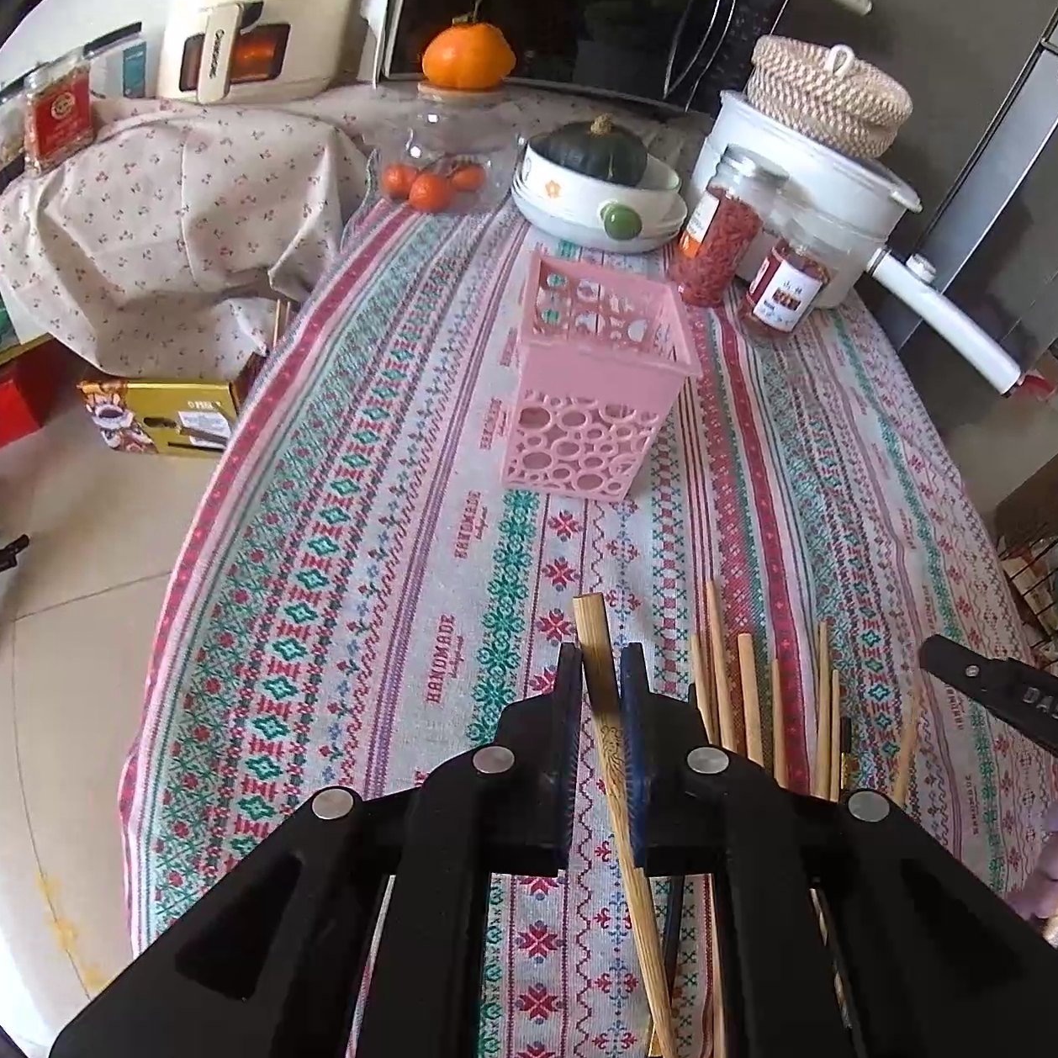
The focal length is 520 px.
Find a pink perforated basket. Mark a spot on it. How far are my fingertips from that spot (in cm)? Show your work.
Where the fingertips would meet: at (603, 668), depth ≈ 13.1 cm
Pink perforated basket: at (597, 378), depth ≈ 21.9 cm
Ahead = object depth - fingertip depth = 21.9 - 13.1 = 8.8 cm
Right of the fingertips ≈ -0.3 cm
Down from the fingertips ≈ -10.2 cm
Distance = √(ahead² + right² + down²) = √(8.8² + (-0.3)² + (-10.2)²) = 13.5 cm
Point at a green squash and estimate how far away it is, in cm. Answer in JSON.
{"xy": [591, 151], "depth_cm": 38.2}
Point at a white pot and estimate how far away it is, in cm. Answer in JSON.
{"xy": [808, 194], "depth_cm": 38.3}
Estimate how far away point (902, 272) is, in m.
0.440
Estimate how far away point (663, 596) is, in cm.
27.2
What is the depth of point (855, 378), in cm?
47.4
